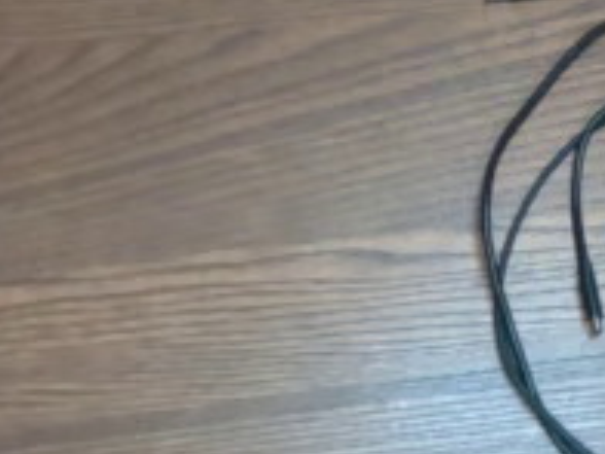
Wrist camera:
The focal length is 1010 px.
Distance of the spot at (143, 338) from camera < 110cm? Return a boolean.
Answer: true
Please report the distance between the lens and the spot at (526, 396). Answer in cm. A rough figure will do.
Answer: 46cm
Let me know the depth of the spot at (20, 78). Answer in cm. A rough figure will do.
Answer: 55cm
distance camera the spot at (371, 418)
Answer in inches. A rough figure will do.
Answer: 18in
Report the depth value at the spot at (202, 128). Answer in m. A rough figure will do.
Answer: 0.53m
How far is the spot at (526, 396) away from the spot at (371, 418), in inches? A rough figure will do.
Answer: 3in
